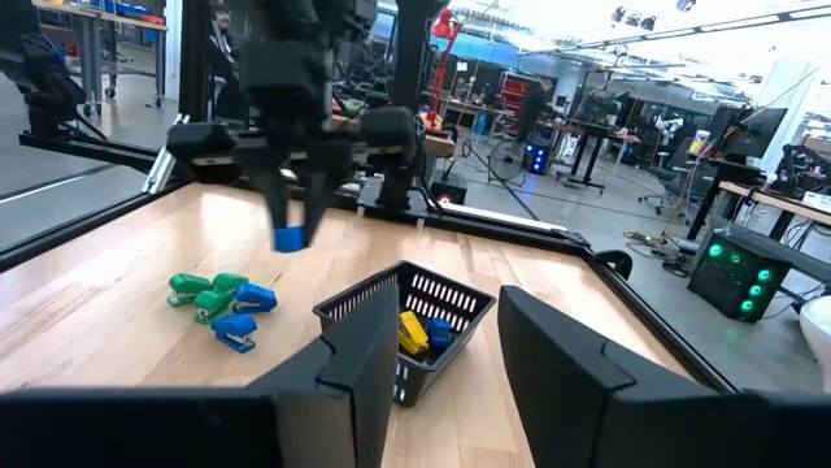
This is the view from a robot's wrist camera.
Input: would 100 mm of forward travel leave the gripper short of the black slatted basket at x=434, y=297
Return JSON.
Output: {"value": true}
